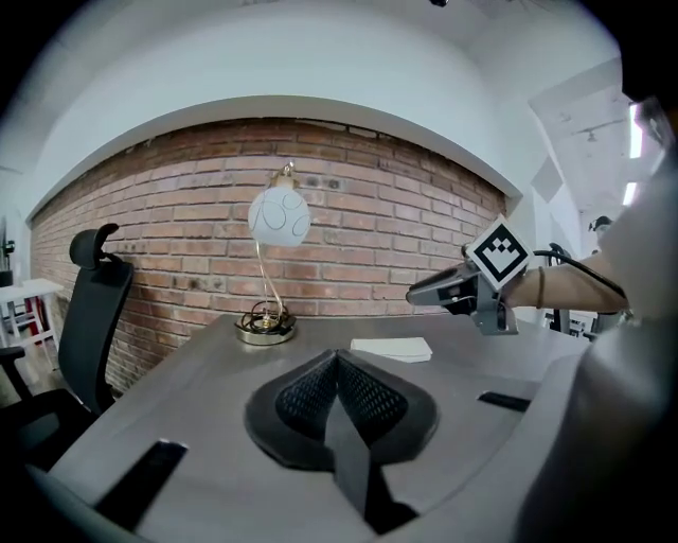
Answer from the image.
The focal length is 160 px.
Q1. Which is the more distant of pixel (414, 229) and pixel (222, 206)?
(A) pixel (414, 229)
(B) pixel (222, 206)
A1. A

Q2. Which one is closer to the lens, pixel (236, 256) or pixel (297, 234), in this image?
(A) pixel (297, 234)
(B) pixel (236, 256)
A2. A

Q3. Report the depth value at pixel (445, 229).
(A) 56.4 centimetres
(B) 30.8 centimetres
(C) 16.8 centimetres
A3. A

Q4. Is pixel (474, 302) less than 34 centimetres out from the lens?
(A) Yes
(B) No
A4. A

